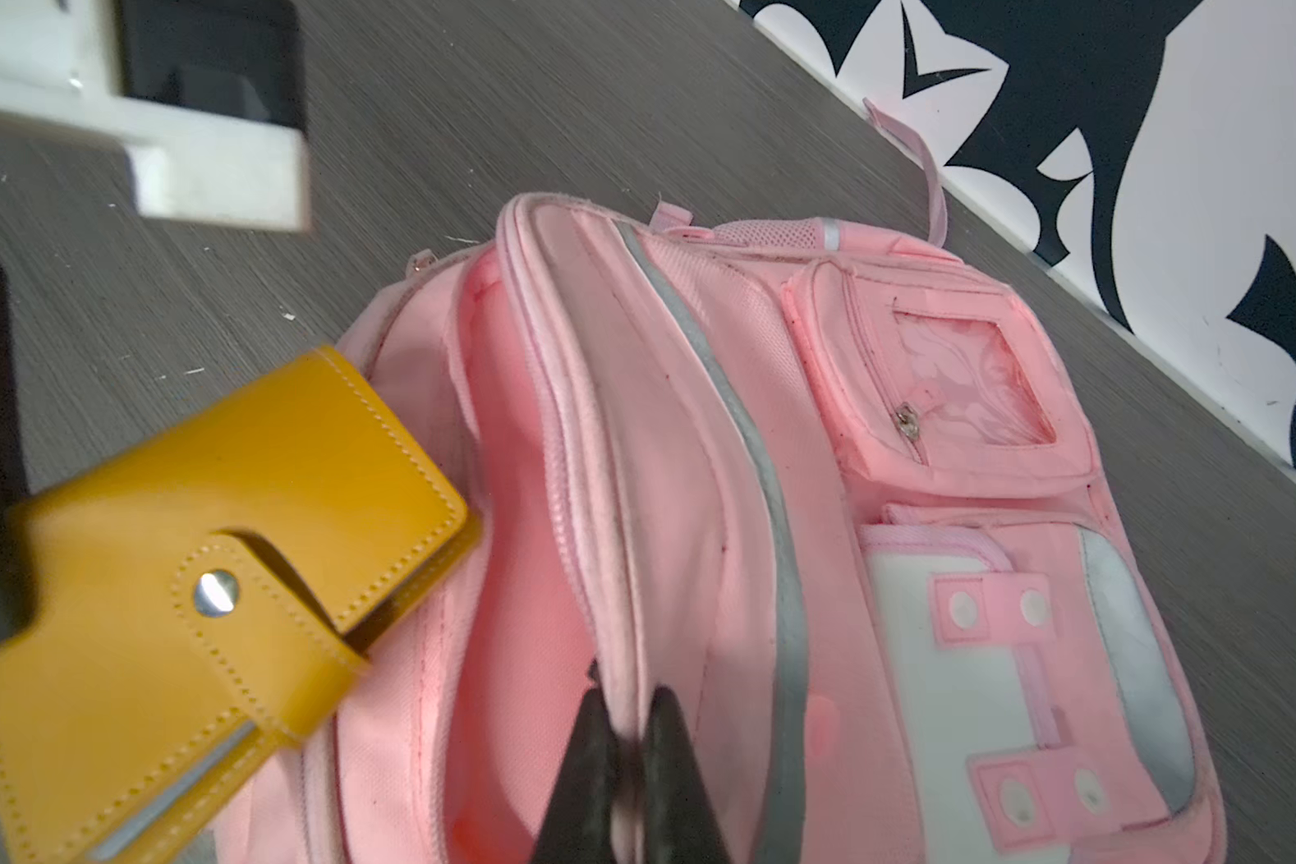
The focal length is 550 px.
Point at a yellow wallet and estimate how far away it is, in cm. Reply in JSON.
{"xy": [227, 556], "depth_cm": 9.9}
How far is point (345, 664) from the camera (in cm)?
9.8
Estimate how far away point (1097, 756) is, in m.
0.221
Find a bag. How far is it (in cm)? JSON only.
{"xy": [939, 696], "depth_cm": 20.8}
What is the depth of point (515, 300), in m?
0.126
